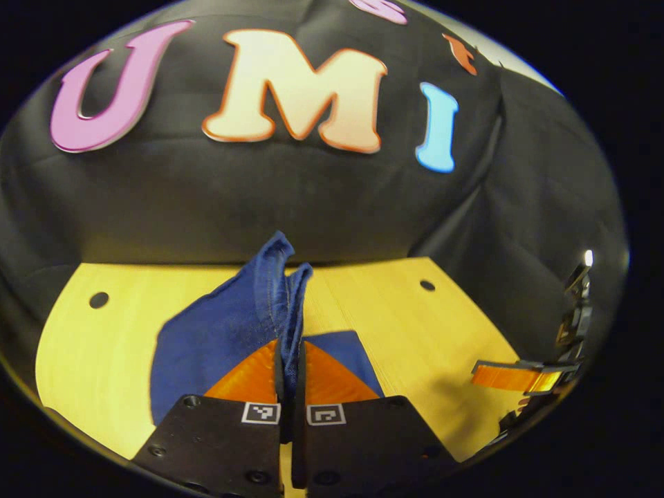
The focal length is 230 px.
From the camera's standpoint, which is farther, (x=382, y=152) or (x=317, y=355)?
(x=382, y=152)

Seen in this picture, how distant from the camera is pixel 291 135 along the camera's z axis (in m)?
0.314

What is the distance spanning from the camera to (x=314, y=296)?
46.1cm

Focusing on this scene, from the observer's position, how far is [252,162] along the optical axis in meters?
0.321

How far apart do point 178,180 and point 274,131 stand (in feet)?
0.607

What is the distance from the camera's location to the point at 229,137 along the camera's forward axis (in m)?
0.277

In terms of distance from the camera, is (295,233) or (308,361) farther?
(295,233)

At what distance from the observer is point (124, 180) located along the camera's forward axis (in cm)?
23.4

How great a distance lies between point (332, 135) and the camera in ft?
1.096

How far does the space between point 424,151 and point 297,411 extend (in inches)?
20.37

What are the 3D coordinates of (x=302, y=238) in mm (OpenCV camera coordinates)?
(-60, -25, 449)

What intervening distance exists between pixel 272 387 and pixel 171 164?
0.374 meters

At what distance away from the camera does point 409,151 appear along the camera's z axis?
396 millimetres

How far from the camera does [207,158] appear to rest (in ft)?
0.933

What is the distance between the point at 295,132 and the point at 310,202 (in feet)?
0.496

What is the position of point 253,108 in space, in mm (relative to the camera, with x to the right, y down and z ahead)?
(-109, -248, 261)

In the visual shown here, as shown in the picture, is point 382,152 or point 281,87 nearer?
point 281,87
